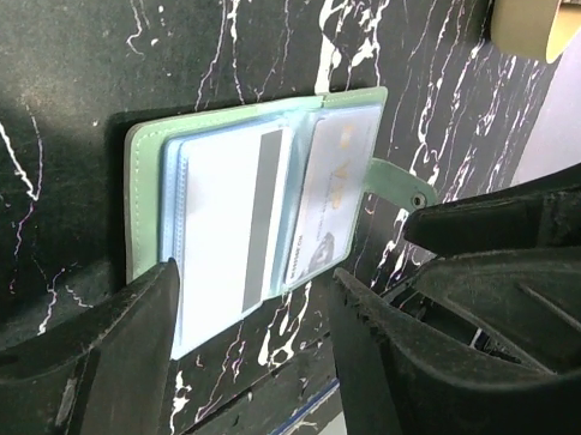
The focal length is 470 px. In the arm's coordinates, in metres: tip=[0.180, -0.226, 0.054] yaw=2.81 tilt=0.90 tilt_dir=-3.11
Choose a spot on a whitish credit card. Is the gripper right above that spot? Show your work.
Whitish credit card: pixel (343, 137)
Going straight down, the gripper lands at: (185, 237)
Gap right in the picture ~ 0.099 m
Gap up in the picture ~ 0.005 m
Picture right, in the arm's axes = (cos(yaw), sin(yaw)) = (cos(2.81), sin(2.81)) = (-0.946, 0.326)
Picture up, in the arm's axes = (-sin(yaw), cos(yaw)) = (-0.326, -0.946)
Move = gap right * picture right + gap up * picture up = 0.099 * (-0.946, 0.326) + 0.005 * (-0.326, -0.946) = (-0.095, 0.028) m
Target = tip + move = (0.180, -0.226) + (-0.095, 0.028) = (0.085, -0.198) m
Length of the move = sqrt((-0.095)**2 + 0.028**2) = 0.099 m
Lined up (within 0.02 m)? 0.099 >= 0.02, so no
